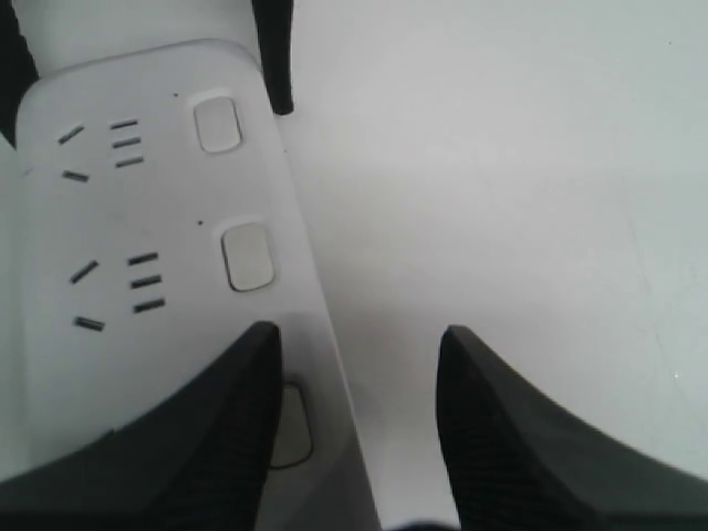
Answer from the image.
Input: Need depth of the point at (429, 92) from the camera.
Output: It's 184 mm away.
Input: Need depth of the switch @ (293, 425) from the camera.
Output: It's 117 mm away.
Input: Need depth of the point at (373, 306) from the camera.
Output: It's 162 mm away.
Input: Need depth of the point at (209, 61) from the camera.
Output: It's 148 mm away.
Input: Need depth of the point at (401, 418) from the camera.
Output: It's 153 mm away.
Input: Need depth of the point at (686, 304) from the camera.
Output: It's 161 mm away.
